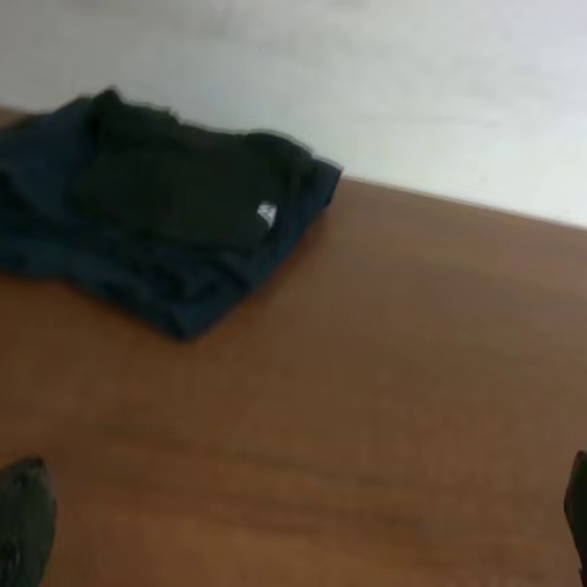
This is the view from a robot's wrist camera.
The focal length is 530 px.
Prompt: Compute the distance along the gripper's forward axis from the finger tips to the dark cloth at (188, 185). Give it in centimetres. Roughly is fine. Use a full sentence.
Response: Depth-wise, along the approach, the dark cloth at (188, 185) lies in front of the fingers by 32 cm.

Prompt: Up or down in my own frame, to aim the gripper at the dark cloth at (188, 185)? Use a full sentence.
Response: In the end effector's frame, pointing straight at the dark cloth at (188, 185) requires the gripper to move down.

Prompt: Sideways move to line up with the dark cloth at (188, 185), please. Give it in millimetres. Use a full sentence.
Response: The off-center distance of the dark cloth at (188, 185) from the gripper centerline is 95 mm left.

